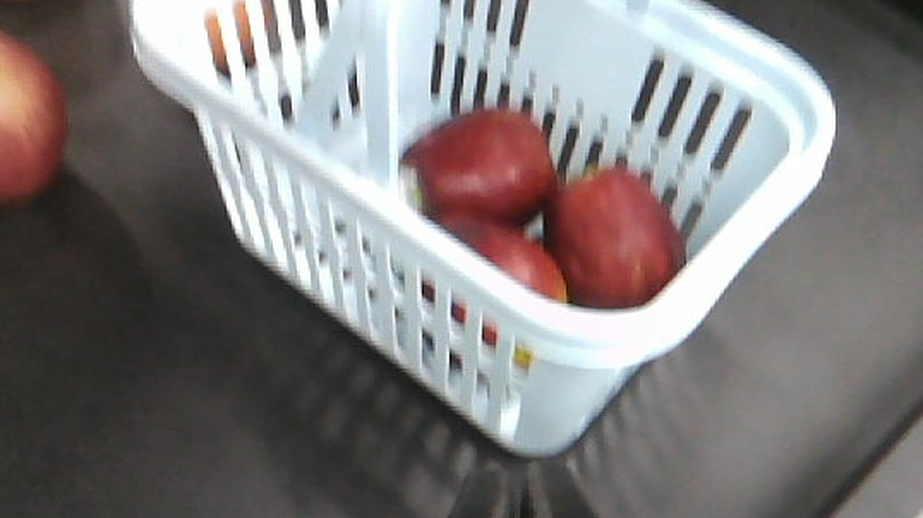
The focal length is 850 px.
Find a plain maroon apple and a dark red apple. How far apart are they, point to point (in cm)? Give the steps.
Plain maroon apple: pixel (613, 237), depth ≈ 41.5 cm
Dark red apple: pixel (482, 163), depth ≈ 43.4 cm
Offset across the image ≈ 7.6 cm
Depth offset = 43.4 − 41.5 = 1.9 cm
Total distance = √(offset across the image² + depth offset²) = √(7.6² + 1.9²) = 7.8 cm
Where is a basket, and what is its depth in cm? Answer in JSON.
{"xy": [731, 107], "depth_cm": 40.3}
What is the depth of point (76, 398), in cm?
40.8
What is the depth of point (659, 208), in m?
0.433
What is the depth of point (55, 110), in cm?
44.2
